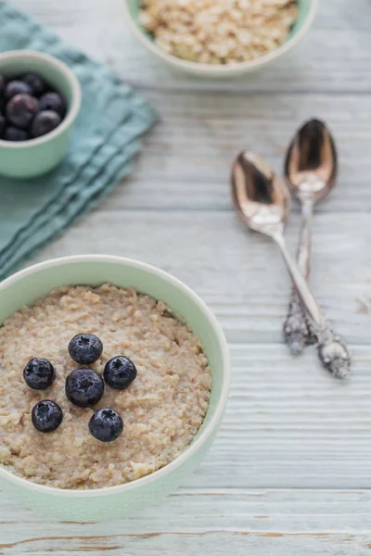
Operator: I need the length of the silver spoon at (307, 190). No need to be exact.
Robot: 0.13 m.
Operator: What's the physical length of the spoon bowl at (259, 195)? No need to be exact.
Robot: 0.05 m.
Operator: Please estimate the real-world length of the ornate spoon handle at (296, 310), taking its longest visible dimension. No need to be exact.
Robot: 0.08 m.
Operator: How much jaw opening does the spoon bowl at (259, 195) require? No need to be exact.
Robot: 0.03 m.
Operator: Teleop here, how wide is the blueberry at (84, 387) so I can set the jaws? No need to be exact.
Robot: 0.02 m.
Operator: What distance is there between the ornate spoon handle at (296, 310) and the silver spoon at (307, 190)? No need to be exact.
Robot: 0.08 m.
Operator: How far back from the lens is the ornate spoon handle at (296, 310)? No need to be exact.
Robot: 0.66 m.
